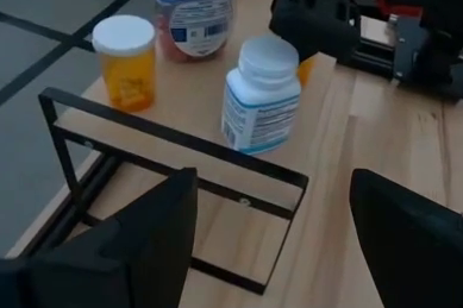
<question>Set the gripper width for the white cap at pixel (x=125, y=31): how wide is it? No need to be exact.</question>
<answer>Roughly 44 mm</answer>
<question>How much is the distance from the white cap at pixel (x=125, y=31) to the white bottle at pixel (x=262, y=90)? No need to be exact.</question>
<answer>Roughly 113 mm</answer>
